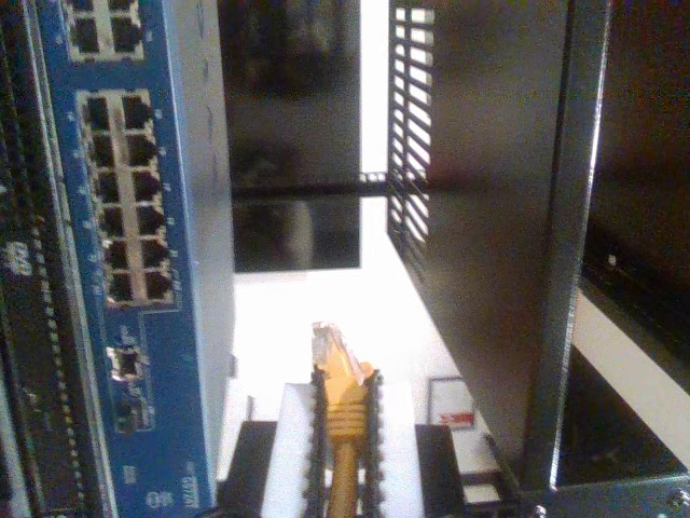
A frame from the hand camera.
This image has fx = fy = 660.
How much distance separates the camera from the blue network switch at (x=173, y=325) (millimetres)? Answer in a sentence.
In camera coordinates, the blue network switch at (x=173, y=325) has a depth of 279 millimetres.

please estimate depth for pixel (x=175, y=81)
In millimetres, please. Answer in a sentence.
Pixel (x=175, y=81) lies at roughly 249 millimetres from the camera.

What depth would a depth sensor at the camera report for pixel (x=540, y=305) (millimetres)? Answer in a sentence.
The depth of pixel (x=540, y=305) is 294 millimetres.

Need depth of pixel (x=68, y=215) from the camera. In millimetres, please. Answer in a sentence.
In this image, the depth of pixel (x=68, y=215) is roughly 256 millimetres.

